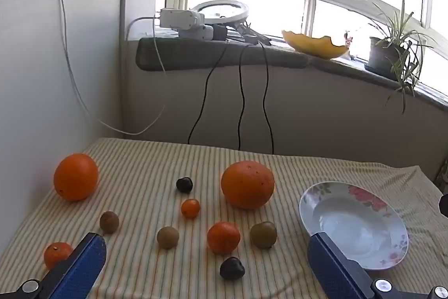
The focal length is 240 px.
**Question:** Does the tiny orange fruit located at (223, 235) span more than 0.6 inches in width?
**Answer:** yes

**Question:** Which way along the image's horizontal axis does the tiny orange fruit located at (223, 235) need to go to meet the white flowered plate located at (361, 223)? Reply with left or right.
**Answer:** right

